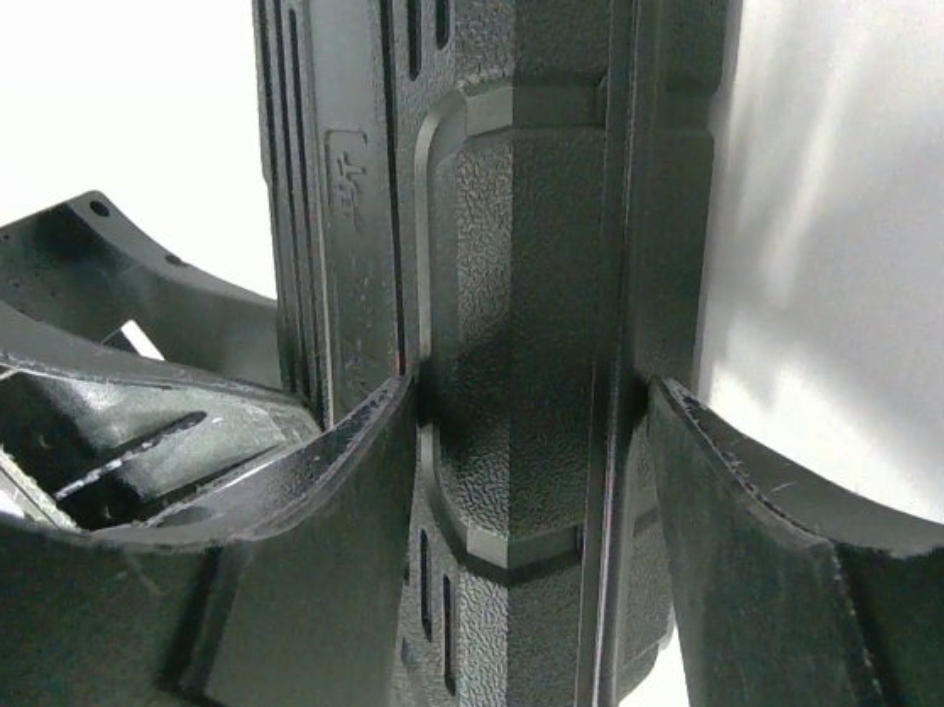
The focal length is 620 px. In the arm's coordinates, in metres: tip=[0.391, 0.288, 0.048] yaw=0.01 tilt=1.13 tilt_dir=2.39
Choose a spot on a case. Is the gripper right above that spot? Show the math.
Case: pixel (521, 244)
Where the gripper would land: (536, 385)
Gap right in the image ≈ 0.018 m (as if seen from straight overhead; perspective puts the point's pixel left of the landing spot)
Gap up in the image ≈ 0.036 m
Image right, in the arm's axes = (cos(yaw), sin(yaw)) = (cos(0.01), sin(0.01)) = (1.000, 0.010)
Image up, in the arm's axes = (-sin(yaw), cos(yaw)) = (-0.010, 1.000)
Move = gap right * image right + gap up * image up = 0.018 * (1.000, 0.010) + 0.036 * (-0.010, 1.000) = (0.018, 0.036) m
Goal = tip + move = (0.391, 0.288) + (0.018, 0.036) = (0.409, 0.324) m
Length of the move = sqrt(0.018^2 + 0.036^2) = 0.040 m
Lined up (within 0.02 m)? 0.040 >= 0.02, so no
